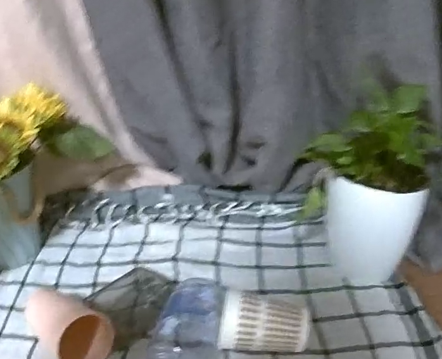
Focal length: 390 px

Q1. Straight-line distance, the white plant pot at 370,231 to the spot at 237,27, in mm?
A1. roughly 351 mm

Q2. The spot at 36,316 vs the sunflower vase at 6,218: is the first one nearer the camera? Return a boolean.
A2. true

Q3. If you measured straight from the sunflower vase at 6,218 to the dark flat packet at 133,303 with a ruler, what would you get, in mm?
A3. roughly 235 mm

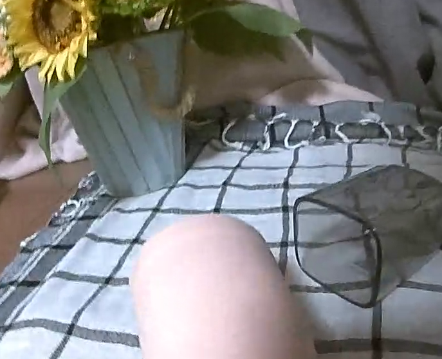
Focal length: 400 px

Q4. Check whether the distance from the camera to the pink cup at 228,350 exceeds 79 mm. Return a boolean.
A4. true

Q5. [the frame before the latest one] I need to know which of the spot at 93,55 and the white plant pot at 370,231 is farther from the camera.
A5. the spot at 93,55

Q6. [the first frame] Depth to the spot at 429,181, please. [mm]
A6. roughly 455 mm

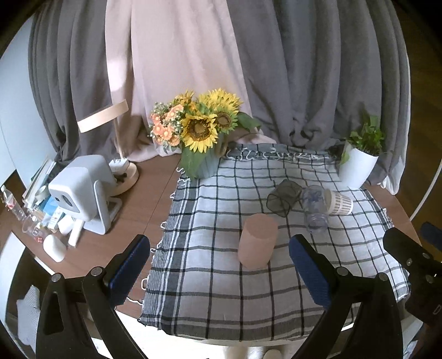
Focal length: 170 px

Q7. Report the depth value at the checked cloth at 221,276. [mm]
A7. roughly 311 mm

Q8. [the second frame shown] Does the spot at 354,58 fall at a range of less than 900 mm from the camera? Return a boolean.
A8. true

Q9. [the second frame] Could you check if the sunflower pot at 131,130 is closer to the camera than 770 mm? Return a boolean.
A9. true

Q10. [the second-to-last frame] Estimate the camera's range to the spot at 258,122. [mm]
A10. roughly 495 mm

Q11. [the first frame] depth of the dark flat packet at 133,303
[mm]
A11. roughly 478 mm

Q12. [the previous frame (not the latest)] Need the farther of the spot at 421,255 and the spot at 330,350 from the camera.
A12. the spot at 421,255

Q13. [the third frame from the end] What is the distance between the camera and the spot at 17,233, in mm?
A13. roughly 541 mm

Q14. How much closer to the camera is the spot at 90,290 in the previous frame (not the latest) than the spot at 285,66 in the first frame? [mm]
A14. 269 mm

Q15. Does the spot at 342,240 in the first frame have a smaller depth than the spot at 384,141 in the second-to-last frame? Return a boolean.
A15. false

